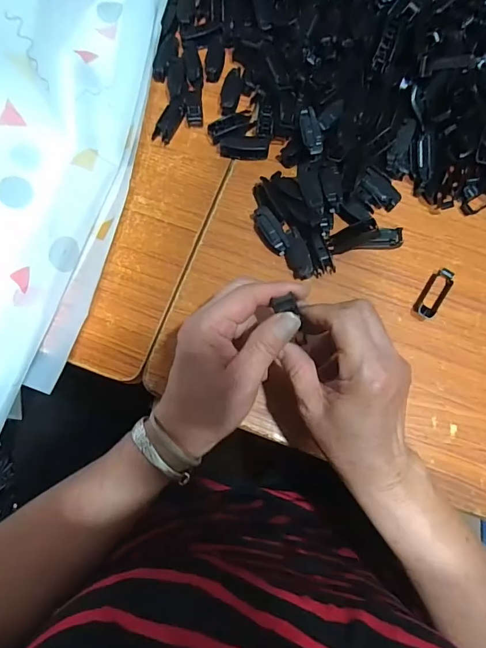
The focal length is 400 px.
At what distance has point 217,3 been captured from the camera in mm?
432

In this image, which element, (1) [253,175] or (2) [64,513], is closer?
(2) [64,513]

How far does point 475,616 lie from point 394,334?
0.703 ft

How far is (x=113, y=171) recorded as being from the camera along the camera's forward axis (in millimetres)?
396

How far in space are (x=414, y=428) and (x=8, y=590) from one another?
1.065ft

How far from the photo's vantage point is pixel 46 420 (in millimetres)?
469

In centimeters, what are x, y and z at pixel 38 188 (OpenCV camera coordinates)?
(-20.0, -13.2, 39.3)

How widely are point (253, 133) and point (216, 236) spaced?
4.74 inches

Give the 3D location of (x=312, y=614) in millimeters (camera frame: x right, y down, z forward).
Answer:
(39, 163, 226)

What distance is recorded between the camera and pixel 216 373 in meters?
0.264

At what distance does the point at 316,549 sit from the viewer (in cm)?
32.6

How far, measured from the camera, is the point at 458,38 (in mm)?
386

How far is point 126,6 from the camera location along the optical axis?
0.440 m

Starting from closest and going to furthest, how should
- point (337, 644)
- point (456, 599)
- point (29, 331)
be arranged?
point (337, 644)
point (456, 599)
point (29, 331)

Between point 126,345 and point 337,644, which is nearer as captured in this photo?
point 337,644

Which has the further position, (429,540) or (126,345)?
(126,345)

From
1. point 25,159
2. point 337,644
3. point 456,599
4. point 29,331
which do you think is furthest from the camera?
point 25,159

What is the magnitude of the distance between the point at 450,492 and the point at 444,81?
0.381m

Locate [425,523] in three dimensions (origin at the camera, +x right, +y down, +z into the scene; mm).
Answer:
(120, 131, 265)

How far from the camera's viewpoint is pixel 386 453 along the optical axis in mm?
265

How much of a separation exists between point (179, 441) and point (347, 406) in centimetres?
11.2

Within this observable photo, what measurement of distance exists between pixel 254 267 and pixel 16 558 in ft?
0.955

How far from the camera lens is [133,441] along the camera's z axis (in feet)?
0.904
